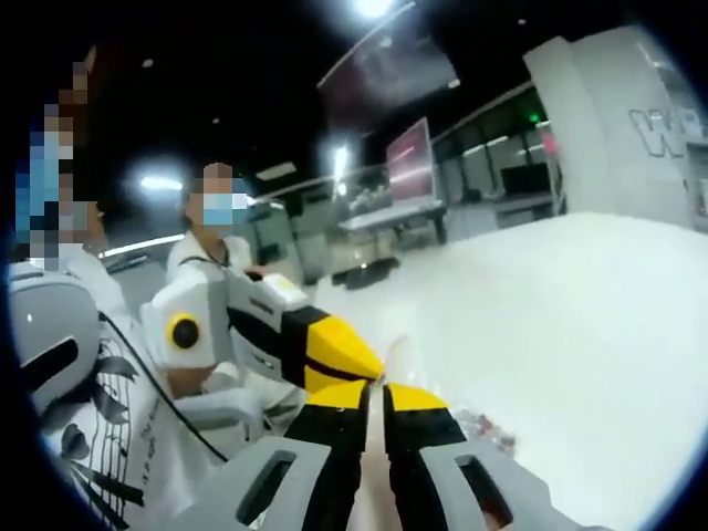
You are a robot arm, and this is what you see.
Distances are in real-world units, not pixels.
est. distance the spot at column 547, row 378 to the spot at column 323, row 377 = 18 cm.
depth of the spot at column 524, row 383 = 14 cm.
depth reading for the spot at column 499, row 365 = 18 cm.
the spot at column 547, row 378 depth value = 14 cm.
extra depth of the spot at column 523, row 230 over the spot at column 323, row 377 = 50 cm.
